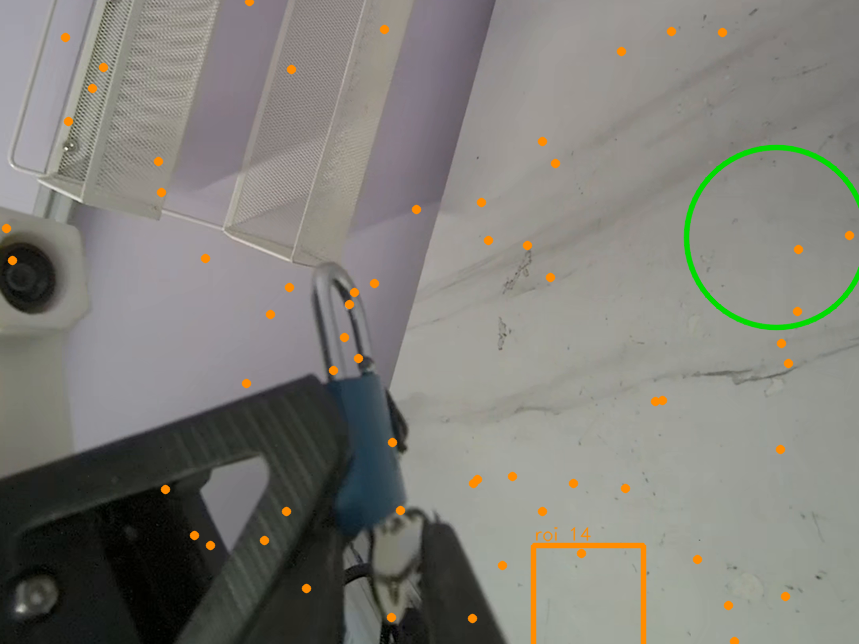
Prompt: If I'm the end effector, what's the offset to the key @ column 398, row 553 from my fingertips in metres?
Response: right 0.005 meters, down 0.000 meters, back 0.000 meters

